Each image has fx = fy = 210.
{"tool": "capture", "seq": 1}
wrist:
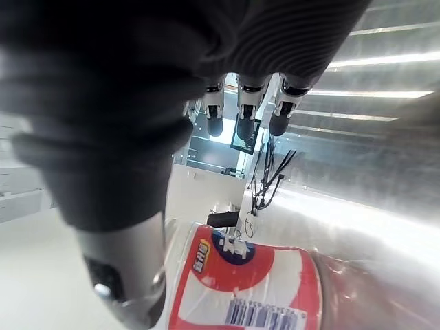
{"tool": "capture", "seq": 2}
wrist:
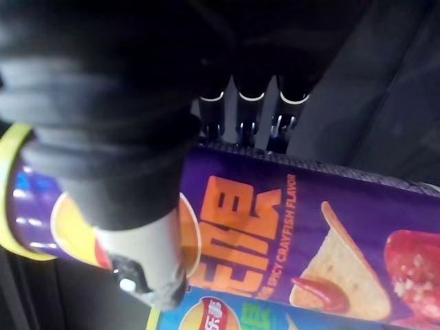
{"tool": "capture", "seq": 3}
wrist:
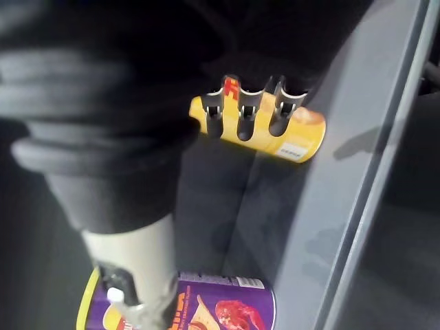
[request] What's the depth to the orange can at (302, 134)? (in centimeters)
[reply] 21.5 cm
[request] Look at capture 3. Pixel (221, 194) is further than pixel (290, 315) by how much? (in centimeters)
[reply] 18.8 cm
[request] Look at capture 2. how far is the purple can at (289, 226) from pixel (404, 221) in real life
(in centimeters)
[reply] 5.3 cm
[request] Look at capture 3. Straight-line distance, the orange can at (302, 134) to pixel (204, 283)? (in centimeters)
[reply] 18.2 cm
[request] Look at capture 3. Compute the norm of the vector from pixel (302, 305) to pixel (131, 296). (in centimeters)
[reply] 18.4 cm
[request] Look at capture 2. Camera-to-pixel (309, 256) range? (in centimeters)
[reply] 9.2 cm
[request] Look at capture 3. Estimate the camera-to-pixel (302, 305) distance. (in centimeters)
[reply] 19.9 cm
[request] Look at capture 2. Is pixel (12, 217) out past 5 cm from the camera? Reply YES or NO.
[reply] YES
